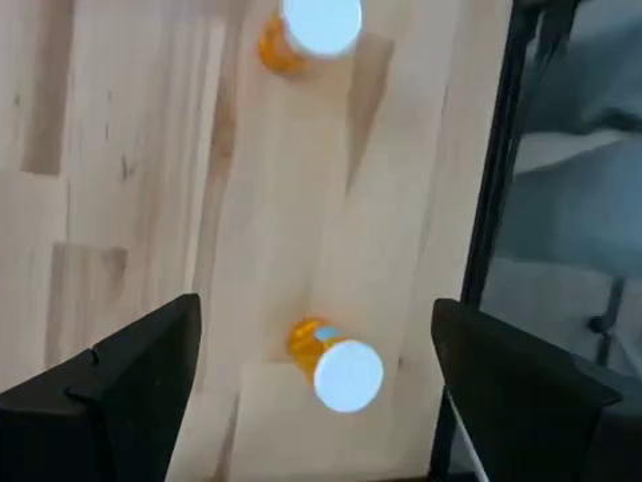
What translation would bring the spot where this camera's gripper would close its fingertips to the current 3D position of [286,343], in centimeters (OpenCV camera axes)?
(-2.7, 5.7, 21.4)

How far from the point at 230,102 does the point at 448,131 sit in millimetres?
178

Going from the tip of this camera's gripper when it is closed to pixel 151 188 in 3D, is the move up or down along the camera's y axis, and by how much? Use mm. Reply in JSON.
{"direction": "up", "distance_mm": 54}

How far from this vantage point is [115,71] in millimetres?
253

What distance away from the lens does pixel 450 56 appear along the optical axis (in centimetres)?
35.0

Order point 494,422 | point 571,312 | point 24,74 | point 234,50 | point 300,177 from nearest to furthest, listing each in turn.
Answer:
point 494,422 → point 24,74 → point 234,50 → point 300,177 → point 571,312

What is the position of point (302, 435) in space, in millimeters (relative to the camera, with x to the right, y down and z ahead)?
(-15, 154, 340)

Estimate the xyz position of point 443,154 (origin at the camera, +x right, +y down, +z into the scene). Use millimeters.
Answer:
(98, -70, 360)

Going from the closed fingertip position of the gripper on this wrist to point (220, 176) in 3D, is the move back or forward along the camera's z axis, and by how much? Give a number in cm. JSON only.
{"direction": "forward", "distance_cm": 17.8}

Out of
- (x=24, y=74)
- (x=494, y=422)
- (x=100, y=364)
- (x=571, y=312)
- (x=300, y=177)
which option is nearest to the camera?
(x=100, y=364)

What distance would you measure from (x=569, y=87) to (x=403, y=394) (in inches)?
11.98

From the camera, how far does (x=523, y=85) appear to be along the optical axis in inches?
14.85

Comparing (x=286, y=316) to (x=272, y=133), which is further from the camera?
(x=286, y=316)

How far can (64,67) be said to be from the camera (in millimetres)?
242

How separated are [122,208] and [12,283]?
78 millimetres

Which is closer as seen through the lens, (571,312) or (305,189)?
(305,189)

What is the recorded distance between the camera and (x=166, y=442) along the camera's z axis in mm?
82

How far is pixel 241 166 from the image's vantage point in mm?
293

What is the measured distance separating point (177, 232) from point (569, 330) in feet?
1.309

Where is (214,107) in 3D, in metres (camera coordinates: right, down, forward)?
(-0.070, -0.088, 0.280)

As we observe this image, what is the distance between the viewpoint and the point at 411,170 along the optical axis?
34.9 cm

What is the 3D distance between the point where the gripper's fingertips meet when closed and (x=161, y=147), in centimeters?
20.6

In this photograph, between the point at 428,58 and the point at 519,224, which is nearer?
the point at 428,58

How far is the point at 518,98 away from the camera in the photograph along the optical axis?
37.6 cm

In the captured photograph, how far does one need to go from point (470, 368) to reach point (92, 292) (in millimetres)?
245

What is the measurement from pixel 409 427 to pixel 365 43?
316 millimetres

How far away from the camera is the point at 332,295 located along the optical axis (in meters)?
0.335
